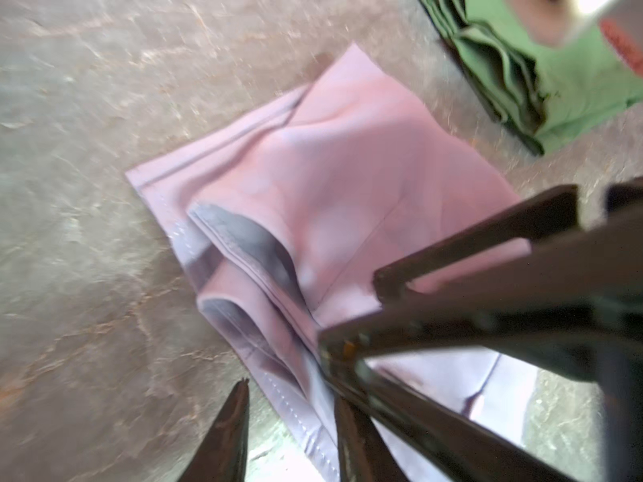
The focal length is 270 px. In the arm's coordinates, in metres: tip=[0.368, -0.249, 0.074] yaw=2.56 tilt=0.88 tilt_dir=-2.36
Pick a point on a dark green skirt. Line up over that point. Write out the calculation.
Dark green skirt: pixel (561, 83)
Where the gripper would land: (267, 379)
Gap right in the image ≈ 0.275 m
Gap up in the image ≈ 0.238 m
Image right, in the arm's axes = (cos(yaw), sin(yaw)) = (cos(2.56), sin(2.56)) = (-0.836, 0.549)
Image up, in the arm's axes = (-sin(yaw), cos(yaw)) = (-0.549, -0.836)
Move = gap right · image right + gap up · image up = 0.275 · (-0.836, 0.549) + 0.238 · (-0.549, -0.836) = (-0.361, -0.048) m
New position = tip + move = (0.368, -0.249) + (-0.361, -0.048) = (0.007, -0.297) m
Length of the move = √((-0.361)² + (-0.048)²) = 0.364 m
Already lined up (within 0.02 m)? 0.364 ≥ 0.02, so no
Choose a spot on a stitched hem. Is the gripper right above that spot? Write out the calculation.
Stitched hem: pixel (299, 410)
Where the gripper would land: (267, 379)
Gap right in the image ≈ 0.018 m
Gap up in the image ≈ -0.015 m
Image right, in the arm's axes = (cos(yaw), sin(yaw)) = (cos(2.56), sin(2.56)) = (-0.836, 0.549)
Image up, in the arm's axes = (-sin(yaw), cos(yaw)) = (-0.549, -0.836)
Move = gap right · image right + gap up · image up = 0.018 · (-0.836, 0.549) + (-0.015) · (-0.549, -0.836) = (-0.007, 0.022) m
New position = tip + move = (0.368, -0.249) + (-0.007, 0.022) = (0.361, -0.227) m
Length of the move = √((-0.007)² + 0.022²) = 0.023 m
Lined up (within 0.02 m)? 0.023 ≥ 0.02, so no
